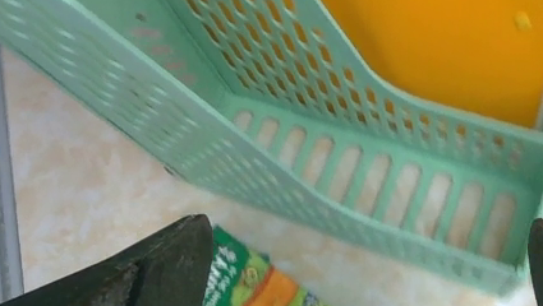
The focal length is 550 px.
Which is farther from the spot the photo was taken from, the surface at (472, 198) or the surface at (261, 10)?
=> surface at (472, 198)
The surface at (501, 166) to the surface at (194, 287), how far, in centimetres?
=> 28.2
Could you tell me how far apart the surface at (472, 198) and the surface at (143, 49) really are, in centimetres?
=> 24.1
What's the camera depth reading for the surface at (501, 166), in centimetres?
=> 35.9
